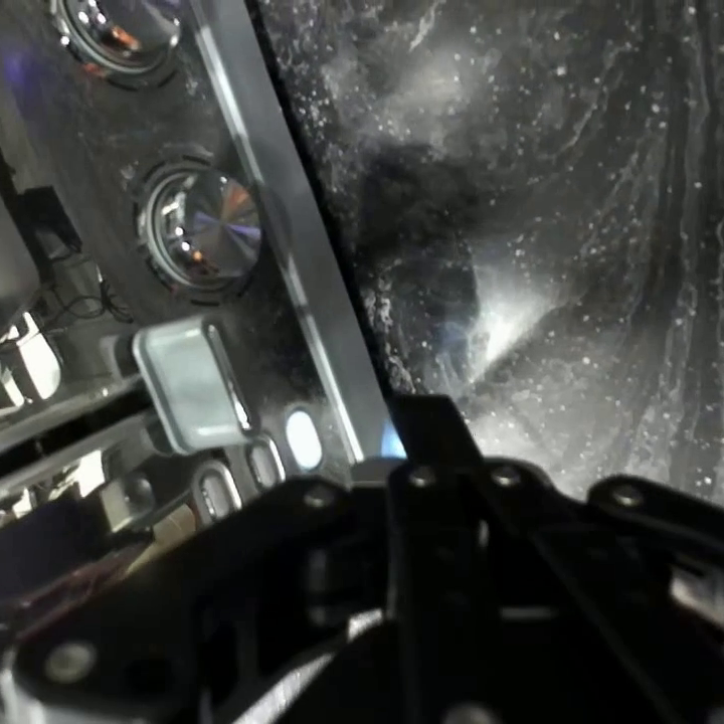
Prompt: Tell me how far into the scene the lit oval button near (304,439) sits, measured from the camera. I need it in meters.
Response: I'd say 0.207 meters.

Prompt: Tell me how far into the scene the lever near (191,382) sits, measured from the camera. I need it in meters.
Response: I'd say 0.165 meters.

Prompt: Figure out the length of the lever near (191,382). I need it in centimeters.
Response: 3.0 centimeters, roughly.

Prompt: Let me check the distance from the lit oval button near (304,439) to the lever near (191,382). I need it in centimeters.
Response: Best guess: 5.2 centimeters.

